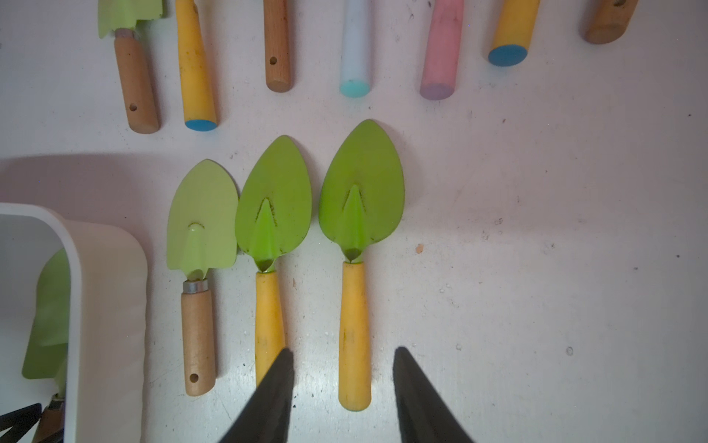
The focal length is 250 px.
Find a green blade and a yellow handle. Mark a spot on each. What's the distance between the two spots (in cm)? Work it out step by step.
Green blade: pixel (362, 196), depth ≈ 18.9 cm
Yellow handle: pixel (355, 342), depth ≈ 18.3 cm
Offset in the image plane ≈ 10.1 cm
Depth offset = 18.9 − 18.3 = 0.6 cm
Distance = √(offset in the image plane² + depth offset²) = √(10.1² + 0.6²) = 10.1 cm
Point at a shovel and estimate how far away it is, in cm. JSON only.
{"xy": [205, 202], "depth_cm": 22.4}
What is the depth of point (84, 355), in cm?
16.5
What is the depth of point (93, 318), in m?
0.172
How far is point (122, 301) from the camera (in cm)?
19.8
